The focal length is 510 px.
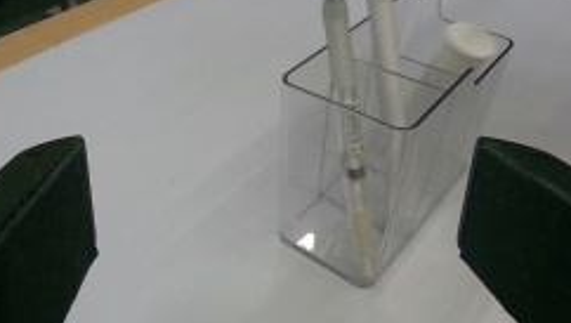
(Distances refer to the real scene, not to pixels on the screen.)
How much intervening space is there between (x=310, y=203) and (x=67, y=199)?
17.1 centimetres

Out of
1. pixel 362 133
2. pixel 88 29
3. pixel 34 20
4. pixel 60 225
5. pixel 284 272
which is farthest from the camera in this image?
pixel 34 20

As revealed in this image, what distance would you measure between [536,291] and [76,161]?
8.5 centimetres

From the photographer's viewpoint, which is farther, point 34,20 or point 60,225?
point 34,20

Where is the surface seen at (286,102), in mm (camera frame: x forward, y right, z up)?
(225, 0, 25)

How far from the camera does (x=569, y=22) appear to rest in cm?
49.4

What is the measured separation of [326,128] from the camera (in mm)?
218

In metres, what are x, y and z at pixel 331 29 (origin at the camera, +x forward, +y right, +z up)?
(0.237, 0.020, 0.059)

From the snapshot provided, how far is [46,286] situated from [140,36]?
42.3 cm

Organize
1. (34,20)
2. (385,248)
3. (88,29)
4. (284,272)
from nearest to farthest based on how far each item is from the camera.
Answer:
(385,248) < (284,272) < (88,29) < (34,20)

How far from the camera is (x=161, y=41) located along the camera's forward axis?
462mm

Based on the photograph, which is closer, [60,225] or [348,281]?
[60,225]

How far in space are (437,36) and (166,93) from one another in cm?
20.4

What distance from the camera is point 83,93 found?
1.302ft

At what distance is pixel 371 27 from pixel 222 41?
22.5 centimetres

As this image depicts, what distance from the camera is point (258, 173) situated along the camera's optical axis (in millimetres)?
330

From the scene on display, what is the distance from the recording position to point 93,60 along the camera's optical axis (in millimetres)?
436

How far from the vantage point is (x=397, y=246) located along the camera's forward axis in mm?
267

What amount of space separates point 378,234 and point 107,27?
361 millimetres

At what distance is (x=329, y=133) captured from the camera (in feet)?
0.716

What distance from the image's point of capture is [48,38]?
0.500m

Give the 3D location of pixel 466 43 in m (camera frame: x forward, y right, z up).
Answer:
(0.295, 0.098, 0.064)

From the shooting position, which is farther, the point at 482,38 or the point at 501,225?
the point at 482,38
